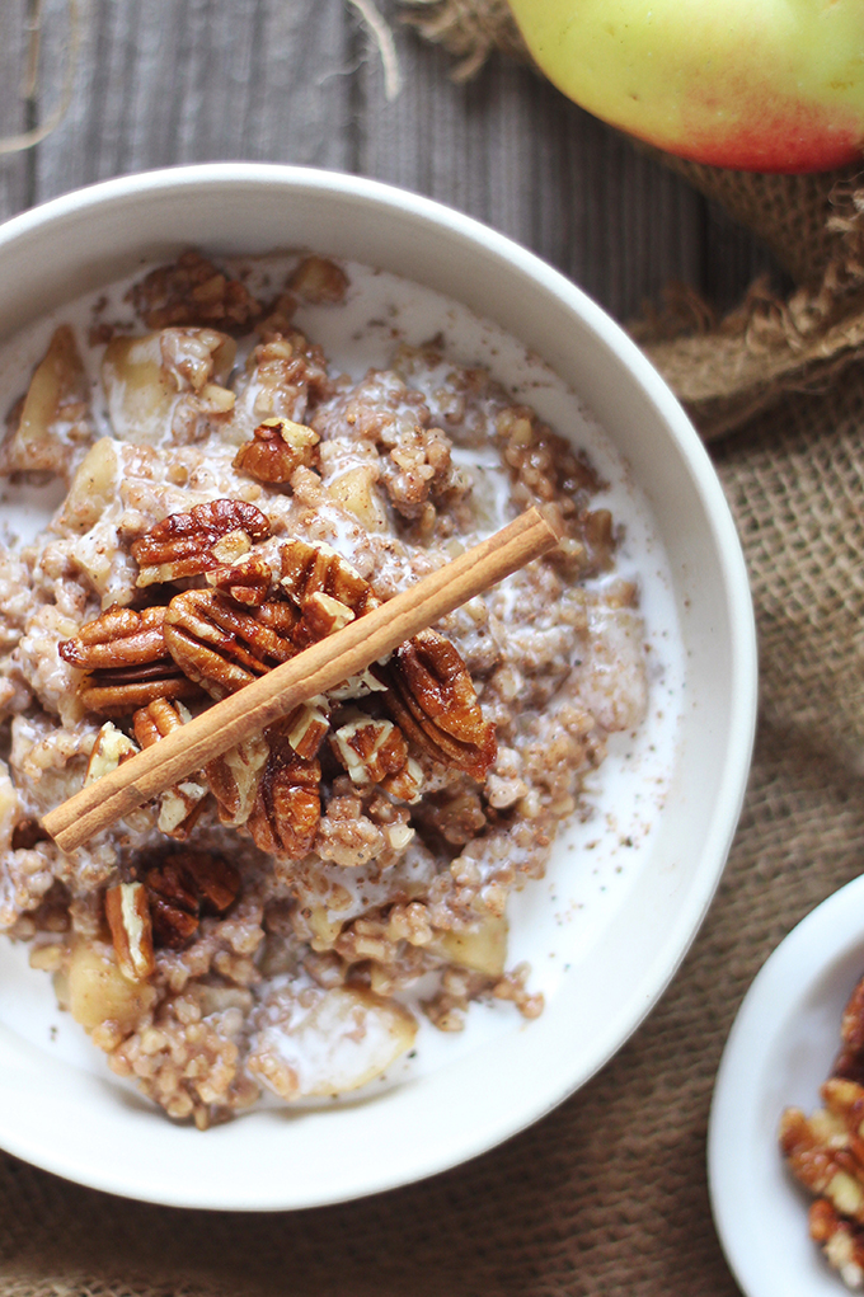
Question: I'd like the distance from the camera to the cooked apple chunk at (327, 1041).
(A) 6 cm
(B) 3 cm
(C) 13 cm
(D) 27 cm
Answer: D

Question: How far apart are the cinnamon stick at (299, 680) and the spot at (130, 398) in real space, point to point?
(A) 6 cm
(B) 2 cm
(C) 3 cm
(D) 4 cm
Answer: A

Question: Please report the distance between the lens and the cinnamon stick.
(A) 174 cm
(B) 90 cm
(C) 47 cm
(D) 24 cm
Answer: D

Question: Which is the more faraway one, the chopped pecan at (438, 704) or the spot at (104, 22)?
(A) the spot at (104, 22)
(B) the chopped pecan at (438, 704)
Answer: A

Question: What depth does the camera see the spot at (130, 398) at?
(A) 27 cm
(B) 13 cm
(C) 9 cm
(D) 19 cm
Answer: A

